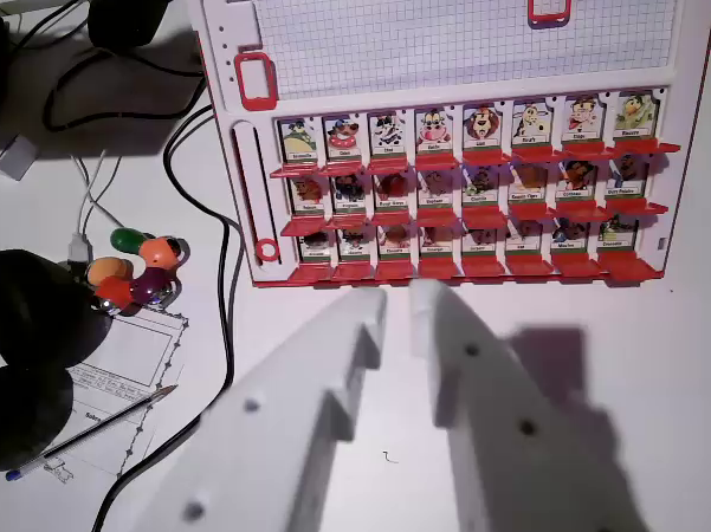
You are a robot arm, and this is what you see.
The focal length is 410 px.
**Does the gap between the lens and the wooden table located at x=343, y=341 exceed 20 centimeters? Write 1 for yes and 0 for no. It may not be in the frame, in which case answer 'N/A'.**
N/A

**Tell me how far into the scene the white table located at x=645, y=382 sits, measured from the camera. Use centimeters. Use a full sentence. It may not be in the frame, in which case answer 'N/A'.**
The distance between the lens and the white table located at x=645, y=382 is 27.5 centimeters.

